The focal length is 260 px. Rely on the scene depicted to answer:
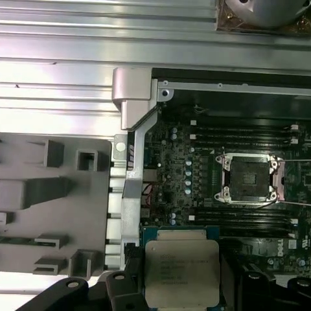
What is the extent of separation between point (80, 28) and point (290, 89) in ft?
1.10

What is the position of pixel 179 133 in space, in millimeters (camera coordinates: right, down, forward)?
(36, -32, 383)

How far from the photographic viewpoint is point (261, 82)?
0.762 feet

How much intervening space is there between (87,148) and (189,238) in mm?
283

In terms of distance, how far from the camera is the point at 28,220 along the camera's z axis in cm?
39.2

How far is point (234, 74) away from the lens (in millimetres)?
233

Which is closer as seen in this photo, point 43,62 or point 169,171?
point 169,171

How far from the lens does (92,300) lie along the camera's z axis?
10.0cm

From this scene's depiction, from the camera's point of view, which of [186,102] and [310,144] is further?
[310,144]

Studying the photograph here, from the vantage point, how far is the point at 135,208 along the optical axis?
0.747 ft

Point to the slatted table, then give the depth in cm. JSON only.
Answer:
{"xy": [24, 78], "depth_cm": 41.2}

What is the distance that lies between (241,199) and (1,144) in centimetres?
37.4

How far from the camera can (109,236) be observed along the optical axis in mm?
394

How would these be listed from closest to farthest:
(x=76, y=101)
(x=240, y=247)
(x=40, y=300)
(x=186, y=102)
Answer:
(x=40, y=300), (x=186, y=102), (x=240, y=247), (x=76, y=101)

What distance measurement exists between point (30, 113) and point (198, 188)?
28.5cm

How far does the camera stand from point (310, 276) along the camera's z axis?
367 millimetres

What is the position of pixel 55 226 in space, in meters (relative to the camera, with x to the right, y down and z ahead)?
(-0.150, 0.108, 0.391)

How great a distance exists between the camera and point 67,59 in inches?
16.21
